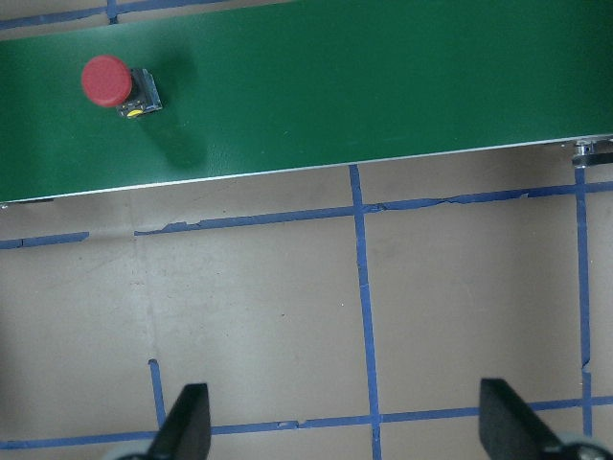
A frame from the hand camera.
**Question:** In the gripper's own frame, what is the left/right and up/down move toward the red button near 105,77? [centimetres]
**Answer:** left by 18cm, up by 16cm

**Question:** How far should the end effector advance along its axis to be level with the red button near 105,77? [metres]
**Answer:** approximately 0.22m

